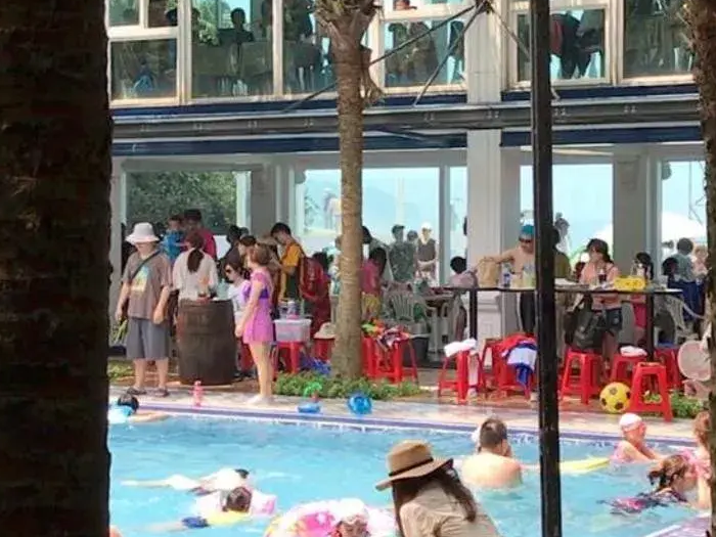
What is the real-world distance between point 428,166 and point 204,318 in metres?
5.71

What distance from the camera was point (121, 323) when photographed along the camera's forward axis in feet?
68.6

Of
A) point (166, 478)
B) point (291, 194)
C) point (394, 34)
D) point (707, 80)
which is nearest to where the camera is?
point (707, 80)

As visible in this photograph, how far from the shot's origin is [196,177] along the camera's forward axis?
25114mm

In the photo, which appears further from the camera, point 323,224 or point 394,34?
point 323,224

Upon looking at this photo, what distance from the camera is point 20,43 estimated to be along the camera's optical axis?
251 cm

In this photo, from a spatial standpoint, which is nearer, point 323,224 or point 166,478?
point 166,478

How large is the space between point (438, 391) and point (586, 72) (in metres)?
4.51

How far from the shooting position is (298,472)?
560 inches

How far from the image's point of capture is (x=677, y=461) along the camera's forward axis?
12.0 meters

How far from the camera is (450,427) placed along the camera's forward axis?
15208mm

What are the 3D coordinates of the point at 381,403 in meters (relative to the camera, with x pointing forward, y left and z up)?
(16.54, -0.21, -1.24)

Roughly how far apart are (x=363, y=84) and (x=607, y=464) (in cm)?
578

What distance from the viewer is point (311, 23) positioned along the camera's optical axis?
21.0 meters

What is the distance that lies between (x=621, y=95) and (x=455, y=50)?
196 centimetres

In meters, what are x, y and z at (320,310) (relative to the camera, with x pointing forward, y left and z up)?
(19.12, 0.40, -0.44)

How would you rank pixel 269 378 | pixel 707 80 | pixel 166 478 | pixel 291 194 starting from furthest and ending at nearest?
pixel 291 194 > pixel 269 378 > pixel 166 478 > pixel 707 80

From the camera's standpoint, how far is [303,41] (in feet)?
69.1

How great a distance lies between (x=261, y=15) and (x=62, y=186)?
62.5 feet

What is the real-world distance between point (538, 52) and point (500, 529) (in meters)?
6.83

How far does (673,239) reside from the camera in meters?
21.4

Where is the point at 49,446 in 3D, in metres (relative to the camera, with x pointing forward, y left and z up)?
(2.51, 0.43, -0.25)
